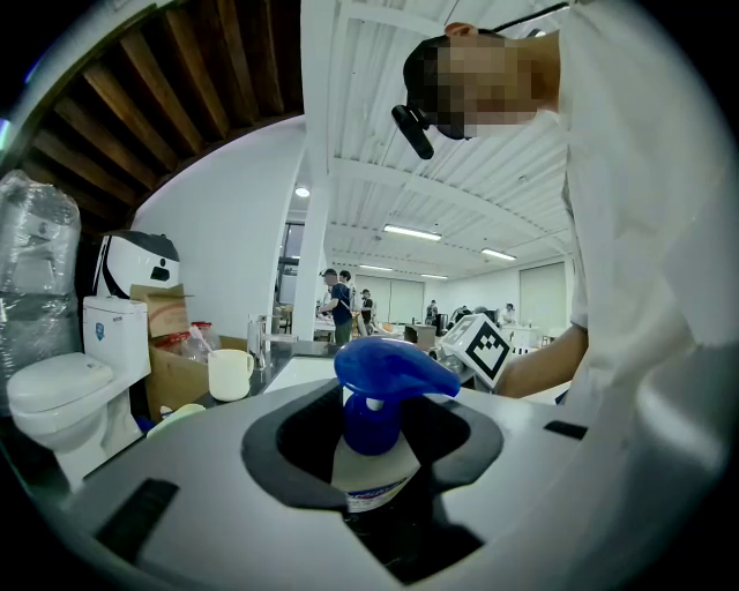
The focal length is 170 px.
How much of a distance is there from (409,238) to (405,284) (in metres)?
1.44

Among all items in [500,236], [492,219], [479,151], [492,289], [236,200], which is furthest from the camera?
[492,289]

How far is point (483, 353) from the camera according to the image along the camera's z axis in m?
0.17

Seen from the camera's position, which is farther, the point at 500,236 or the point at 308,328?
the point at 500,236

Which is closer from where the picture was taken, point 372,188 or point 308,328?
point 308,328

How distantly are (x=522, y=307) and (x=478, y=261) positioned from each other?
2.07m

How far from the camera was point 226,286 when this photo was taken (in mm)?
1053

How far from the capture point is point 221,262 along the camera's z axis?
104.4 cm

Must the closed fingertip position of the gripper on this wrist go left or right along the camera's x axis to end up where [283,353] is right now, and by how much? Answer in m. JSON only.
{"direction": "left", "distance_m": 0.381}

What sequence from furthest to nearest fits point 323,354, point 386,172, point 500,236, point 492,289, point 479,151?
point 492,289 → point 500,236 → point 386,172 → point 479,151 → point 323,354

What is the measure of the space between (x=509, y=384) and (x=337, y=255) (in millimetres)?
4635

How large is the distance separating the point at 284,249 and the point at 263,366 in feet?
20.61

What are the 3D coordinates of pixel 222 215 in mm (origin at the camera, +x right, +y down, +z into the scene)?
(-1150, -624, 1051)

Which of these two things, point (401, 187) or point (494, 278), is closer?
point (401, 187)

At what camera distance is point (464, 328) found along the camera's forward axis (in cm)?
21.0

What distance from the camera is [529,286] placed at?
162.86 inches

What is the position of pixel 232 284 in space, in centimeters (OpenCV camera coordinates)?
(-98.5, -7.5, 106.6)

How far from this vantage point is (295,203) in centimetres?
380.5

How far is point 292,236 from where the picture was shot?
19.226ft

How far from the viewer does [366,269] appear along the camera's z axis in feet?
15.80

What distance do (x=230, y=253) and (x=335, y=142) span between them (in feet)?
5.56

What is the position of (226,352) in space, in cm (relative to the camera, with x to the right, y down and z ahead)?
(-32.8, 13.3, 32.5)

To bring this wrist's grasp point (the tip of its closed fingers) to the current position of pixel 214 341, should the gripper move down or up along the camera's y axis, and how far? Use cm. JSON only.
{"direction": "down", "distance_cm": 25.8}

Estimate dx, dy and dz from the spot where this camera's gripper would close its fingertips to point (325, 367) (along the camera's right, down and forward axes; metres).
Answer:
(-0.177, 0.223, 0.512)

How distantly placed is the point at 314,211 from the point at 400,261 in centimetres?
295.6

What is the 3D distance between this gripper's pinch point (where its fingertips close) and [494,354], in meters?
0.15

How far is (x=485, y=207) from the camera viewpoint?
2.36 m
